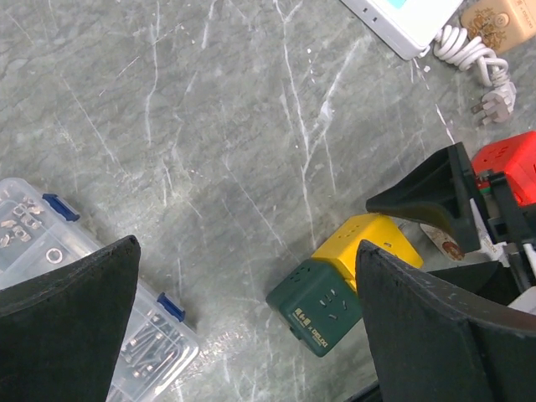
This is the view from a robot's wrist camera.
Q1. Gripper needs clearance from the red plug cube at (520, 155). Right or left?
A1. Left.

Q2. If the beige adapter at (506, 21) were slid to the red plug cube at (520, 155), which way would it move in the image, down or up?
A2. Down.

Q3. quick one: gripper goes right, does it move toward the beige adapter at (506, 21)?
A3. Yes.

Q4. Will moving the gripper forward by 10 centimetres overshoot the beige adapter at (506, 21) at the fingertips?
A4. No.

